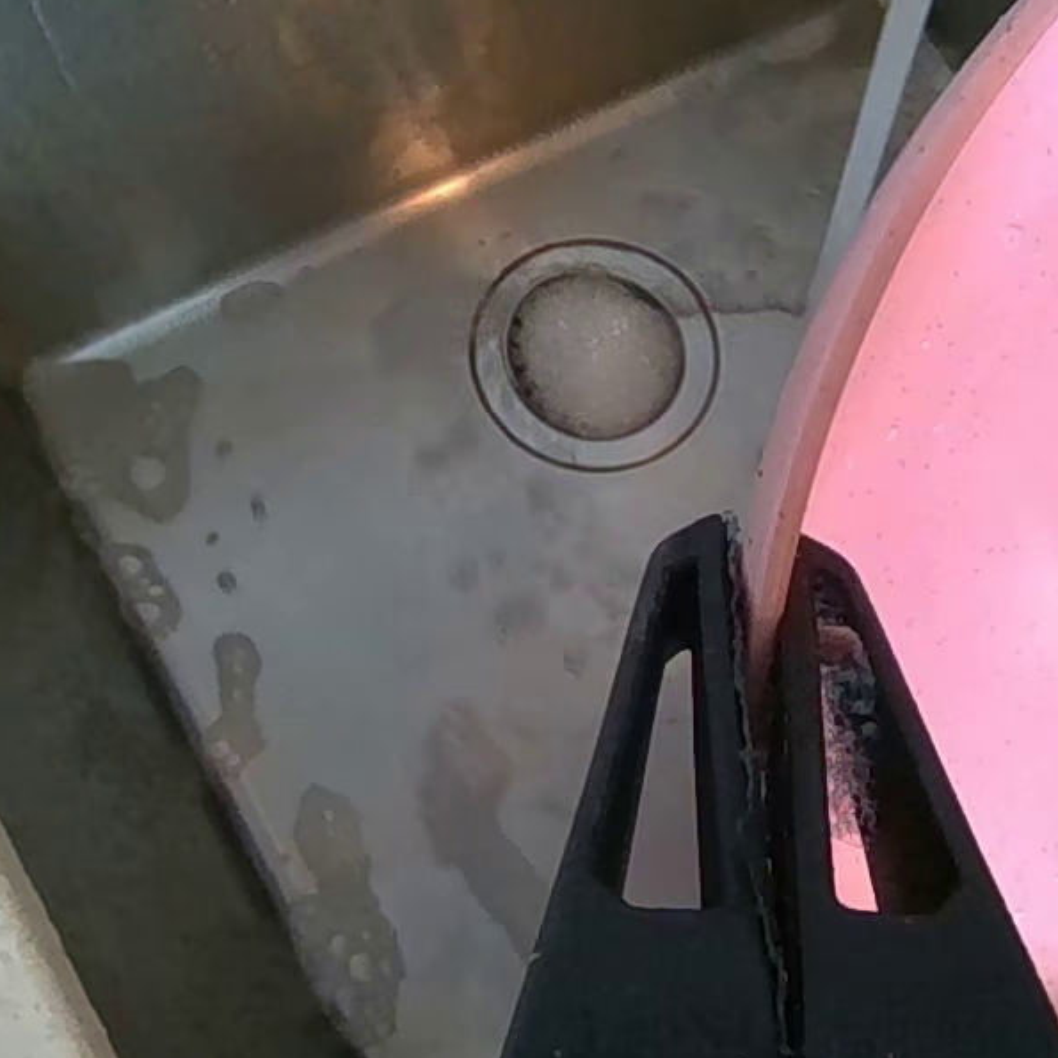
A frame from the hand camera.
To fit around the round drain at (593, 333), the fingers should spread 11.7 cm.
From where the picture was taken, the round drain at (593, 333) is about 55.1 cm away.
